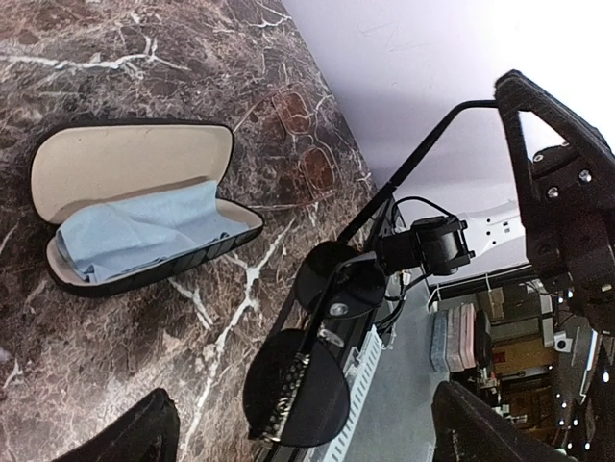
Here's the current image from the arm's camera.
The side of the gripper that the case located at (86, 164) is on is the left.
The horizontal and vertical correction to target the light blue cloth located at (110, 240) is 0.11 meters left and 0.02 meters up.
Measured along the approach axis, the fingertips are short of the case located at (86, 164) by 0.10 meters.
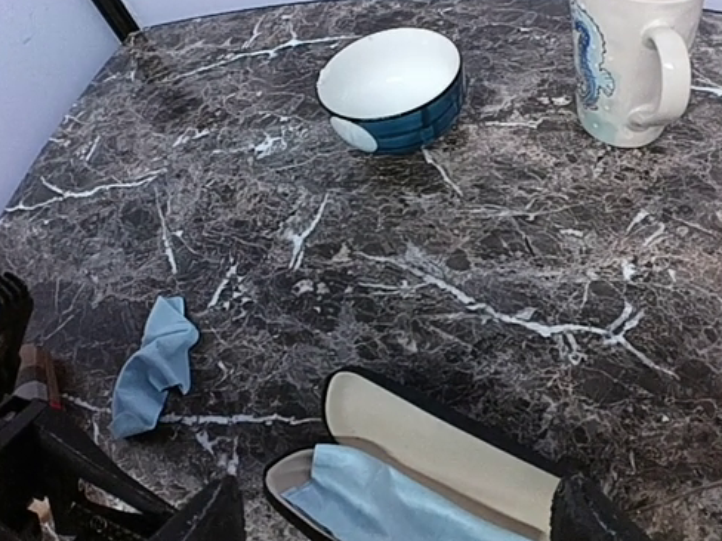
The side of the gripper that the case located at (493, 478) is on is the right.
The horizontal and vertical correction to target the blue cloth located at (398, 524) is 0.00 meters right and 0.14 meters down.
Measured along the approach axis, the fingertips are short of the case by 0.10 meters.
